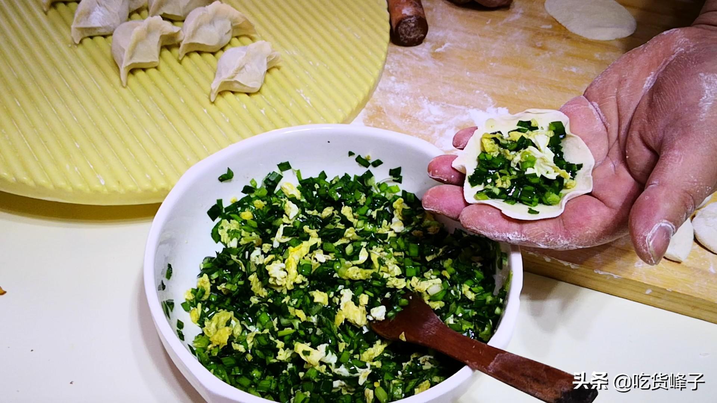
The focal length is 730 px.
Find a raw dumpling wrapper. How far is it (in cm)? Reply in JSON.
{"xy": [568, 150], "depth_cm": 46.4}
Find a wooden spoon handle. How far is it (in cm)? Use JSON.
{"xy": [512, 369], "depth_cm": 37.2}
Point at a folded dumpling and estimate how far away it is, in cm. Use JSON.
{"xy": [142, 43], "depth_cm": 56.0}
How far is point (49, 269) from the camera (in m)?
0.512
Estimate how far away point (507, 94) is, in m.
0.600
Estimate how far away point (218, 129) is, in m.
0.543
